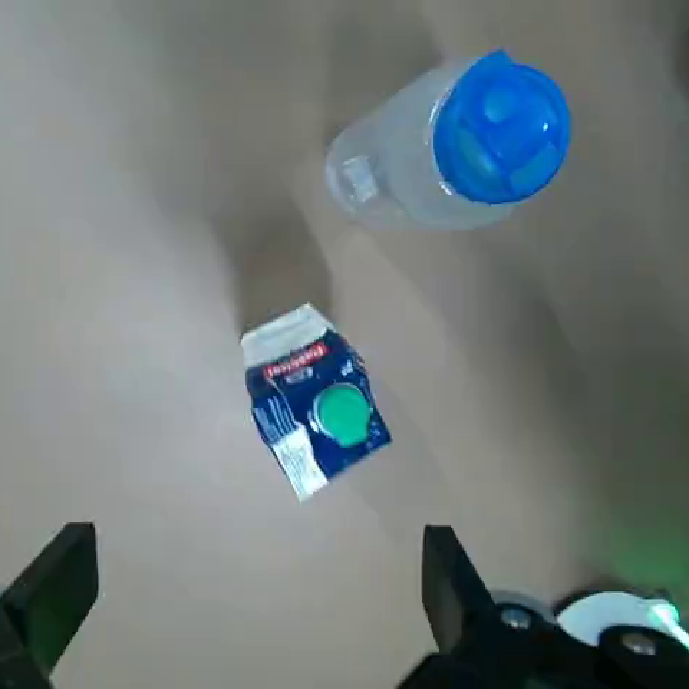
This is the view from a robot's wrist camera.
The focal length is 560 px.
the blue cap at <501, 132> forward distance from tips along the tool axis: 12 cm
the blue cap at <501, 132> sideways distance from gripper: right by 10 cm
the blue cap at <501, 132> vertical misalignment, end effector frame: up by 14 cm
